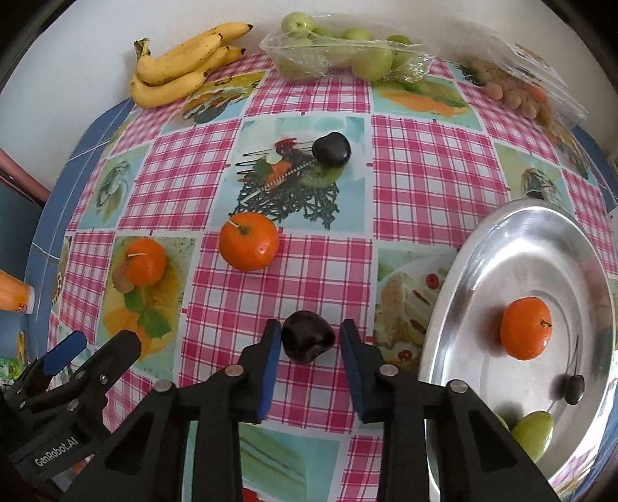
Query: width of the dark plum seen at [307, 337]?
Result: 2.9 centimeters wide.
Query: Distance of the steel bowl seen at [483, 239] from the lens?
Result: Somewhere near 10.7 centimeters.
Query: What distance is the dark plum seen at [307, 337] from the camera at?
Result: 11.9 centimeters, roughly.
